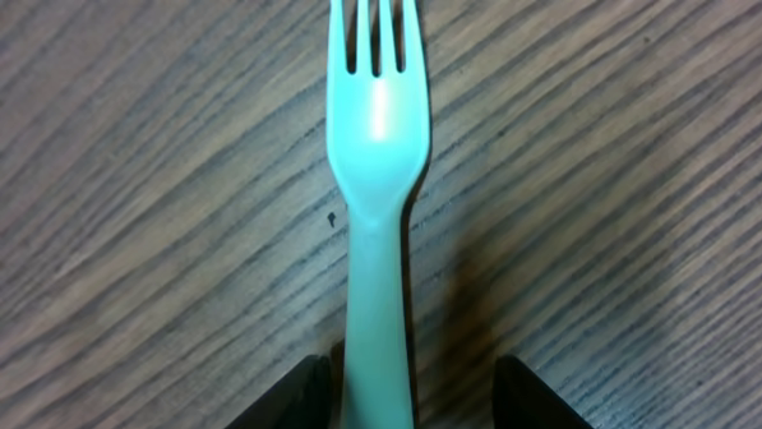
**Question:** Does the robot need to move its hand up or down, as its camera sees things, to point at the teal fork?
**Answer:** Up.

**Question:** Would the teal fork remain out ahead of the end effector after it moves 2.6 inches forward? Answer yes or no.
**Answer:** No.

